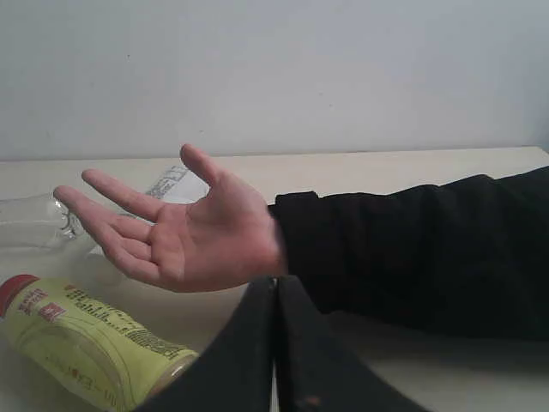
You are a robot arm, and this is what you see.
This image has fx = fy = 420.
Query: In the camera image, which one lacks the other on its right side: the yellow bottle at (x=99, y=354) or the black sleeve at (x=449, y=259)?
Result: The black sleeve
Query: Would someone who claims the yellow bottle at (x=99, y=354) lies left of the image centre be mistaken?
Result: No
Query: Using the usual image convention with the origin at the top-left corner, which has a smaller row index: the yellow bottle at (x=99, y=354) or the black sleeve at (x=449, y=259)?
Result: The black sleeve
